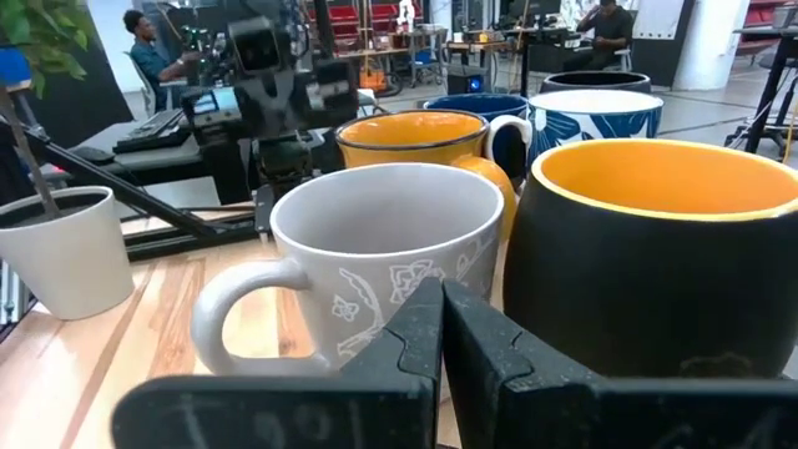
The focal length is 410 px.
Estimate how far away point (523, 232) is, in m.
0.16
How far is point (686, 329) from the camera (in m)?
0.12
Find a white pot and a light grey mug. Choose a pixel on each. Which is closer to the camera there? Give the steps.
White pot: at (62, 250), depth ≈ 51.0 cm
Light grey mug: at (388, 270), depth ≈ 15.4 cm
Compare the depths: 15.4 < 51.0
Closer to the camera: light grey mug
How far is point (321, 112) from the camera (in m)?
0.47
